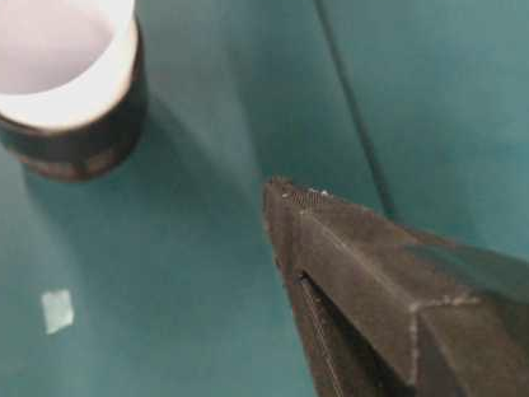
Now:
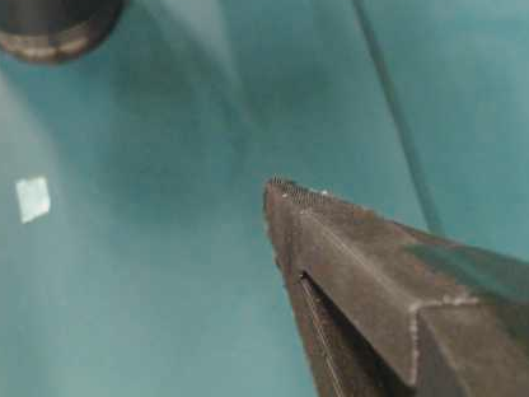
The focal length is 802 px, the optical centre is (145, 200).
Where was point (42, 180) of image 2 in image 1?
[66, 291]
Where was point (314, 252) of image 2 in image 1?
on the gripper
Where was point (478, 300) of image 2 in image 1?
on the gripper
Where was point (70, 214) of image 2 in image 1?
[91, 325]
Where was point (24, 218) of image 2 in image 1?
[49, 330]
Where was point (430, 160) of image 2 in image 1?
hidden
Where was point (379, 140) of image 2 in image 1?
hidden
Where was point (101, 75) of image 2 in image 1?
[121, 193]
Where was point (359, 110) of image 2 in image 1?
hidden
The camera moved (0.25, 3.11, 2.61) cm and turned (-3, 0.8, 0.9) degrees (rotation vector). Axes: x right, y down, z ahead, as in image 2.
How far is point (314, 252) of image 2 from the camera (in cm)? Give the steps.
Match in image 1: it moves with the camera, so can't triangulate
Depth by eye ≈ 9.7 cm
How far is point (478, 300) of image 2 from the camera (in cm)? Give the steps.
Match in image 1: it moves with the camera, so can't triangulate
Depth by eye ≈ 6.7 cm
